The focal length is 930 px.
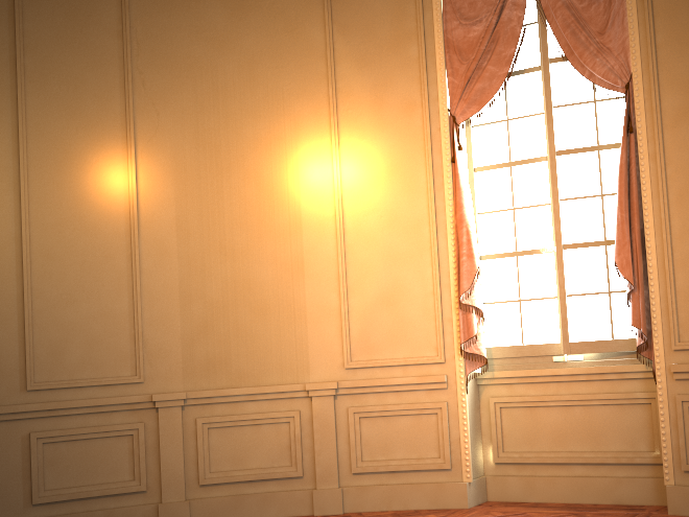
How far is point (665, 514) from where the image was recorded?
528cm

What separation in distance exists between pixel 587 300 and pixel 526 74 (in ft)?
5.31

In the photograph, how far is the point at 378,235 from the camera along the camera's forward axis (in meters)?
6.41

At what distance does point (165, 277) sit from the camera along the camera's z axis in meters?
6.43

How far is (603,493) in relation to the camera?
5.77m

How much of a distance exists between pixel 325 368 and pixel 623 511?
2.20 meters

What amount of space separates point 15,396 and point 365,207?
2.54m

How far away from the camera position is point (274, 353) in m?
6.43

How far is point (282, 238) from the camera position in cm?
651

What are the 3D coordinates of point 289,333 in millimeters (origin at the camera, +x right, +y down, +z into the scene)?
(-371, 517, 6442)

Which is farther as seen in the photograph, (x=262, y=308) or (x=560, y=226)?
(x=262, y=308)

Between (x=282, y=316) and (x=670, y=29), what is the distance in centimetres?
315

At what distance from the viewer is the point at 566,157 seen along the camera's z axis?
597 centimetres

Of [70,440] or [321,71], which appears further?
[321,71]

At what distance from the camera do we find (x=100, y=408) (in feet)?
20.4

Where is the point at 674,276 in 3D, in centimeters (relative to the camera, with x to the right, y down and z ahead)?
(195, 10, 531)

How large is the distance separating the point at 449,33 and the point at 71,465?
378cm

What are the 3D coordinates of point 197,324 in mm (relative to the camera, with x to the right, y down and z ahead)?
(-983, 447, 6430)

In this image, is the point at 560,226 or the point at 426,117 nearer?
the point at 560,226

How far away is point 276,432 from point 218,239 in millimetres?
1378

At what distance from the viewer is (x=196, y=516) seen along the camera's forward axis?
20.6 feet
